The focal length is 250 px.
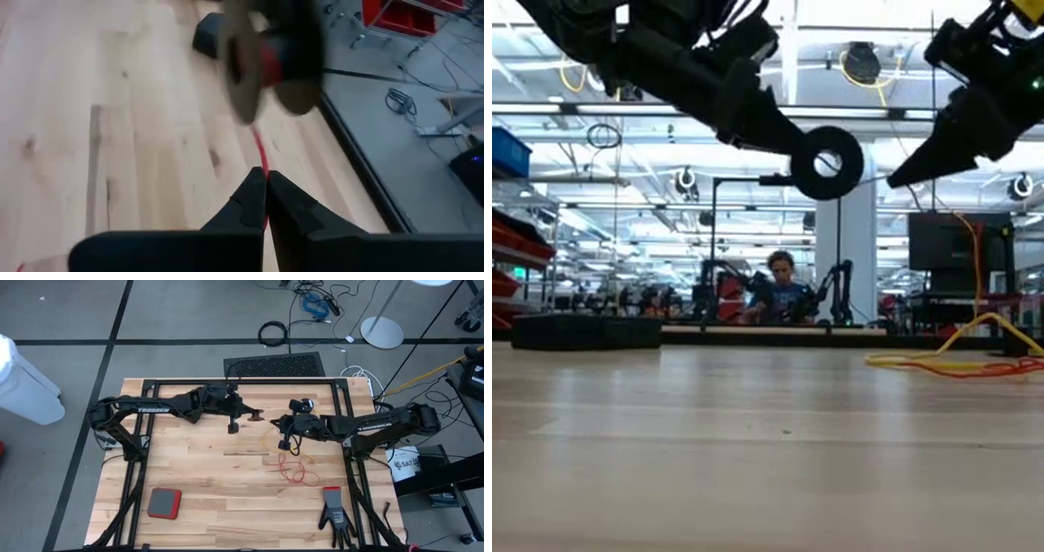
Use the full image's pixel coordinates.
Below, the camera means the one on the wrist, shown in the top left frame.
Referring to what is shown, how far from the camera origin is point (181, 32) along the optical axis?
0.441 meters

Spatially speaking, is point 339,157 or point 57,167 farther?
point 339,157

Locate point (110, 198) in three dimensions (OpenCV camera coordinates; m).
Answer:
(-0.130, 0.059, 0.237)

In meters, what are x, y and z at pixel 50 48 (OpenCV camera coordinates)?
(-0.253, -0.116, 0.318)

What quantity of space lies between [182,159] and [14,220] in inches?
6.03

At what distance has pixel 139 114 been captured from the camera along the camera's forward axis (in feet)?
1.004

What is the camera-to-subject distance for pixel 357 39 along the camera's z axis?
274.0 cm

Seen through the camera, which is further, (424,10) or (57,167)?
(424,10)

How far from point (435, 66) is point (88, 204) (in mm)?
4243

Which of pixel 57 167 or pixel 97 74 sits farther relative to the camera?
pixel 97 74

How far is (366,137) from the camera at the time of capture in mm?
1803

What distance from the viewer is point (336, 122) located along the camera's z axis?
417mm

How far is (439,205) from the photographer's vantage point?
1.641 meters

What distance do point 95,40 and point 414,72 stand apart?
3.476m

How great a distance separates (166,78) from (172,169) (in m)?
0.151

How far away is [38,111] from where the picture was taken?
10.33 inches

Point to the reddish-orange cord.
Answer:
(262, 157)

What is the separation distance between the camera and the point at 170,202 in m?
0.255
